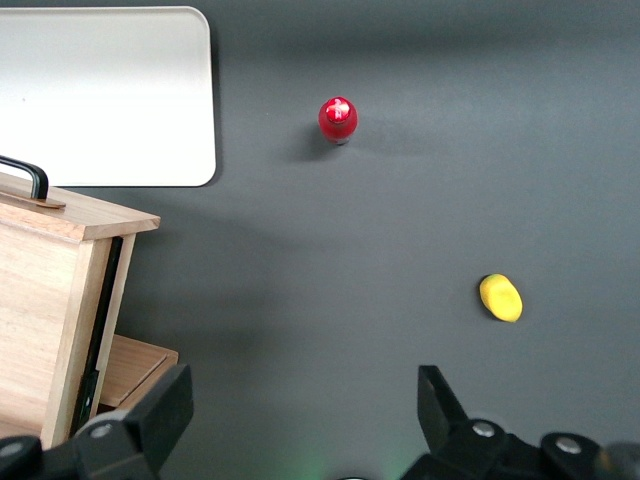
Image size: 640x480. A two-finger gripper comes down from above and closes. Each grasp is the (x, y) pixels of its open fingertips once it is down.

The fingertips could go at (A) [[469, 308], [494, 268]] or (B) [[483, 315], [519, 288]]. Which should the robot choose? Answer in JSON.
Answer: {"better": "B", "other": "slips"}

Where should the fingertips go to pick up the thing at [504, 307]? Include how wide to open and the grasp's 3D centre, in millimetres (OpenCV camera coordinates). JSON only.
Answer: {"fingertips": [[479, 308], [515, 285]], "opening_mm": 71, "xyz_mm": [290, 95, 644]}

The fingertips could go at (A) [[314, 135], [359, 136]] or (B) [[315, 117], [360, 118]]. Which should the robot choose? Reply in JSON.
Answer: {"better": "B", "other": "slips"}

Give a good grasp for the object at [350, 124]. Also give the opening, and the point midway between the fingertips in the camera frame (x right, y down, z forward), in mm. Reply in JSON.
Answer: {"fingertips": [[311, 115], [363, 122]], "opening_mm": 66, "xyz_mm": [16, -153, 487]}

